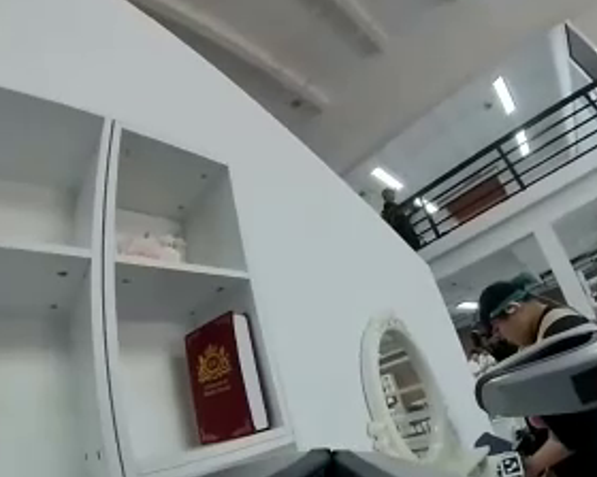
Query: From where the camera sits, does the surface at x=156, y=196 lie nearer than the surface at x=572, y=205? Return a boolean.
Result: True
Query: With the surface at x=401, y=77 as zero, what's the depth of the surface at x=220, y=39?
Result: -0.71 meters.
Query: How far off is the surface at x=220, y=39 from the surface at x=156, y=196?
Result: 4.55 meters.
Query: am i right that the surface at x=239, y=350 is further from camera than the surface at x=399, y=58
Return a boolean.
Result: False
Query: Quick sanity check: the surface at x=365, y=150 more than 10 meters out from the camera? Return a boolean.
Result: False
